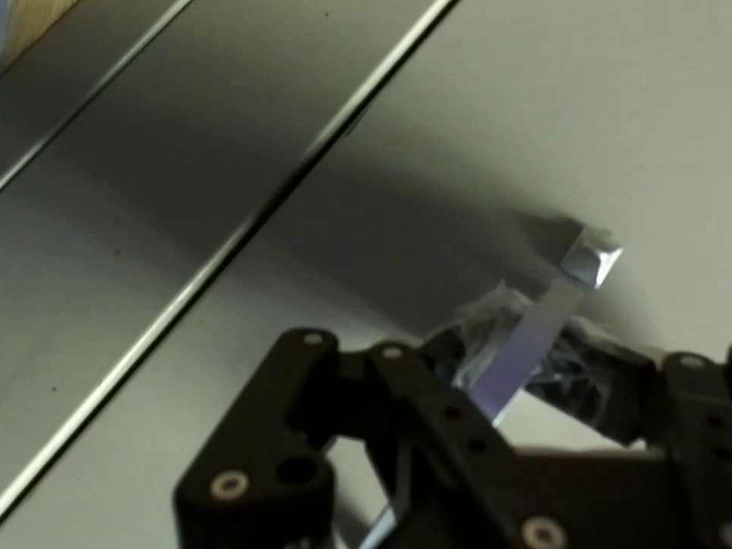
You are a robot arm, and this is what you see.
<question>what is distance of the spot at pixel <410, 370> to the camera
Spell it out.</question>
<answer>One hundred fifteen millimetres.</answer>
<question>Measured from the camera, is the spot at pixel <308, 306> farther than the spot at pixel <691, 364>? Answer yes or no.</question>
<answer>Yes.</answer>
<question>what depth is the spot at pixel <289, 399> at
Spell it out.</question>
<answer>One hundred four millimetres.</answer>
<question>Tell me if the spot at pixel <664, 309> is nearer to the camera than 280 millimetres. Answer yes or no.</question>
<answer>Yes.</answer>
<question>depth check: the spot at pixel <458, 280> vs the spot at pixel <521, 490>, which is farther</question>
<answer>The spot at pixel <458, 280>.</answer>
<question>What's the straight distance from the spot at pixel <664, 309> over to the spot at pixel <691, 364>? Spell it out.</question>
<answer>Thirty-six millimetres.</answer>
